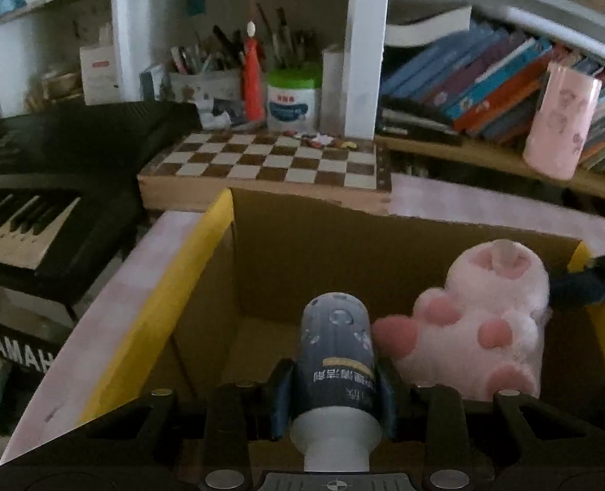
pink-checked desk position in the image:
466,200
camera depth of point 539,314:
15.5 cm
